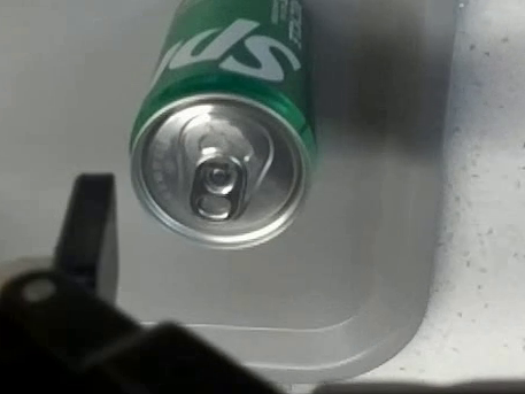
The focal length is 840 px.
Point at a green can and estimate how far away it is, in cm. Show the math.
Position in the image: (225, 126)
Edge pixels: (153, 79), (314, 137)
Span in pixels = √((314 − 153)² + (137 − 79)²) = 171 px
True span ≈ 4.9 cm
Depth = focal length × true span / span in pixels = 840 × 4.9 / 171 = 24.1 cm
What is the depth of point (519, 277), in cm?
38.3
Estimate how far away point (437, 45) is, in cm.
32.4
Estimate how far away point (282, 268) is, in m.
0.396
